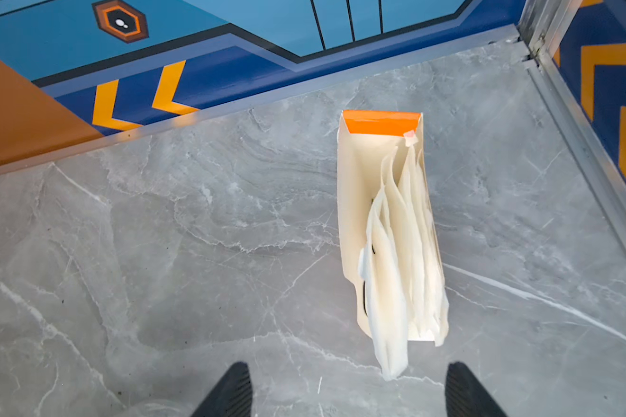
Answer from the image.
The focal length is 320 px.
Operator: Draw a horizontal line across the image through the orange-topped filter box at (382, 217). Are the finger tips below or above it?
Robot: Below.
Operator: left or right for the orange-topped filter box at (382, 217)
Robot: Right.
